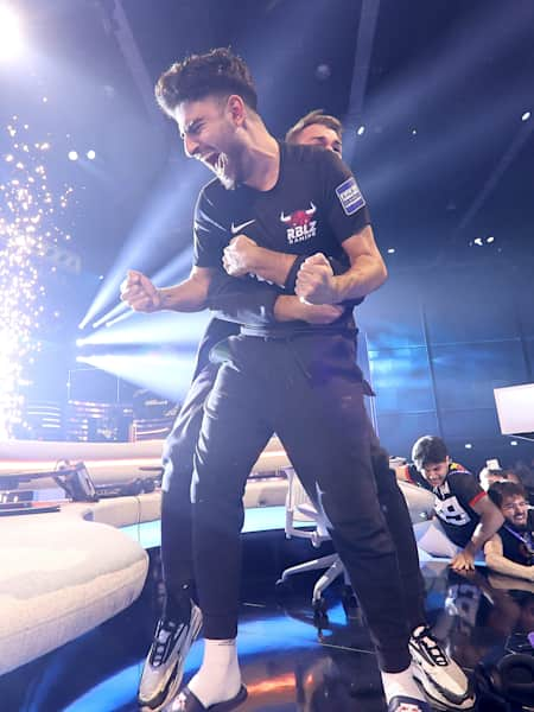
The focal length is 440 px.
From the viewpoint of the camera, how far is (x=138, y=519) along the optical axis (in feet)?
9.27

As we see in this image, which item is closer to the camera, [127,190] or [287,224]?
[287,224]

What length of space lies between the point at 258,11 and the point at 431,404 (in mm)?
7759

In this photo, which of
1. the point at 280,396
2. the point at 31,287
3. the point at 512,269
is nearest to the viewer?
the point at 280,396

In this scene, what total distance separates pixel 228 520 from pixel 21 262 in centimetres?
691

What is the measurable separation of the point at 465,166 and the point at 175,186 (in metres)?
4.33

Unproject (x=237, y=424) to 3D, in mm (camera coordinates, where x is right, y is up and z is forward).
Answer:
(-72, -170, 1094)

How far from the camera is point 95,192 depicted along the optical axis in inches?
253

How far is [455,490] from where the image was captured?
2592 millimetres

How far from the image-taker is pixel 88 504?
2307 millimetres

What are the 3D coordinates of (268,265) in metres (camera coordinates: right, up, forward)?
(0.00, 0.22, 1.07)

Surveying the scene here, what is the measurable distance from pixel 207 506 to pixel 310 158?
3.08 feet

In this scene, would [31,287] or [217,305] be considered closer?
[217,305]

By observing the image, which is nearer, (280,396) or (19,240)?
(280,396)

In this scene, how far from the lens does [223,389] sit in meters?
1.13

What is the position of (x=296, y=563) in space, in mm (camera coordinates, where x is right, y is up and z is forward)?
(179, -1277, 2711)

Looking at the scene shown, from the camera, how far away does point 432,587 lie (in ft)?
7.22

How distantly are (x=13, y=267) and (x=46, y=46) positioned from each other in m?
3.48

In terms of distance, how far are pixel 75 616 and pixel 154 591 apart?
47.2 inches

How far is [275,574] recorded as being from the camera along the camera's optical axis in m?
2.59

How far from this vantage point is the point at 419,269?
10.3 m

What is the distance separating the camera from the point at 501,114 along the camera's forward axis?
213 inches

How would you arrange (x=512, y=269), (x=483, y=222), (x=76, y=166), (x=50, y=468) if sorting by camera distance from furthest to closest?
(x=512, y=269)
(x=483, y=222)
(x=76, y=166)
(x=50, y=468)
